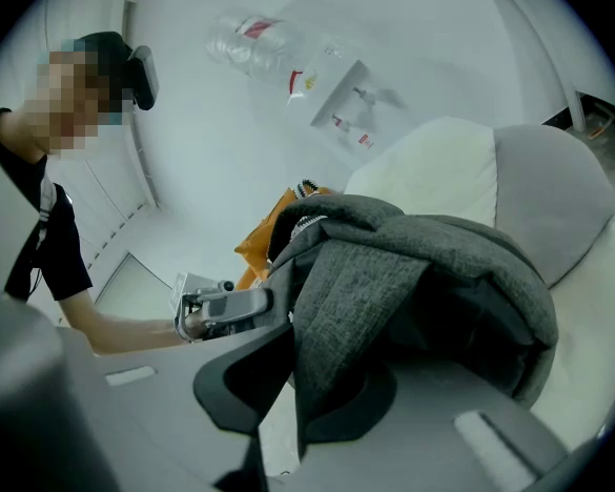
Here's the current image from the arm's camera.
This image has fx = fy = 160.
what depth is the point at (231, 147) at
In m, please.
0.96m
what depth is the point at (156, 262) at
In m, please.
1.98m
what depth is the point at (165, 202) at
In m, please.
2.11m
